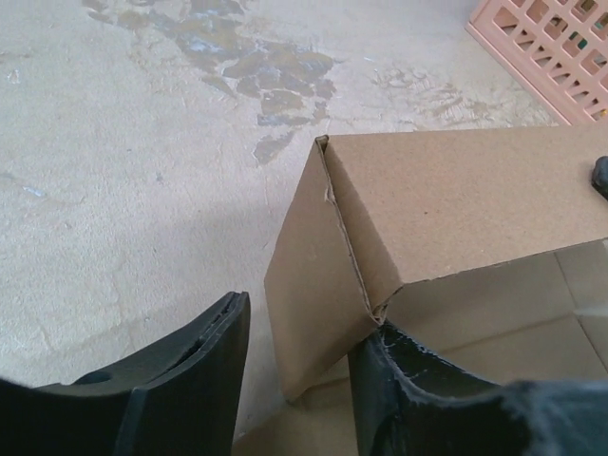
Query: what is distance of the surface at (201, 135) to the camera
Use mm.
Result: 225 mm.
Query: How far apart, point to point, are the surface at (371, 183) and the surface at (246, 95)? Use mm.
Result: 169 mm.
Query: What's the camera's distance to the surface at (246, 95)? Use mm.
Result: 250 mm.
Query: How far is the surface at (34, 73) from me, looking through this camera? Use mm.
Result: 217 mm.
